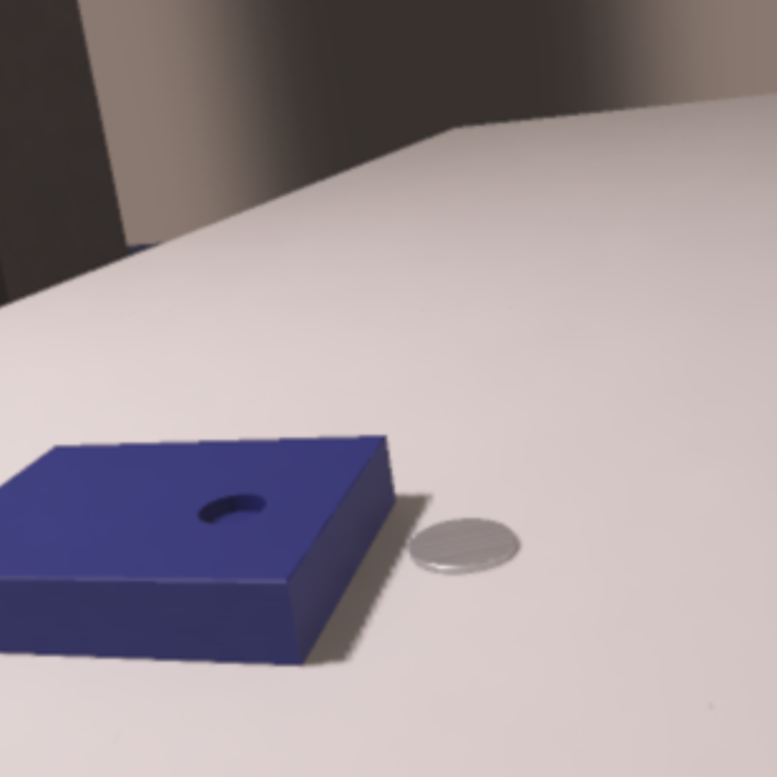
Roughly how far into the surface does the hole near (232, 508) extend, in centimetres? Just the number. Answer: 0.5
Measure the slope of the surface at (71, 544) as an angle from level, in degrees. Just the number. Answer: 0
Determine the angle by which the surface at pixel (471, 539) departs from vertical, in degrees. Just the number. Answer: 90
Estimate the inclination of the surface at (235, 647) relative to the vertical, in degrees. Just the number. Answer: 0
